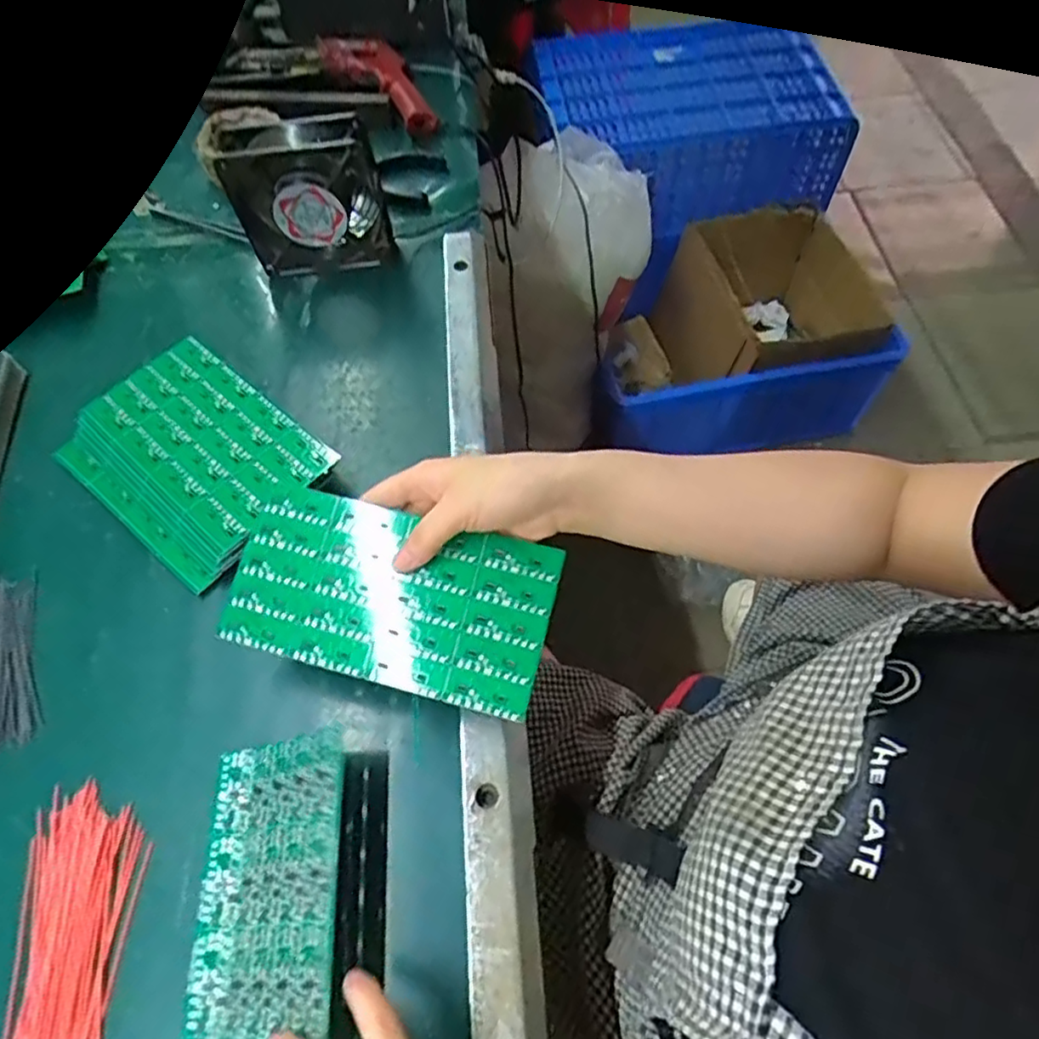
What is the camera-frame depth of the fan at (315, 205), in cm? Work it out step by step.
Opposite edges: (230, 206), (380, 181)
True size parallel to the image plane ≈ 13.2 cm
Size in the image = √((380 - 230)² + (206 - 181)²) = 152 px
Focal length ≈ 670 px
Distance from the camera = focal length · true size / size in the image = 670 · 13.2 / 152 = 58.2 cm
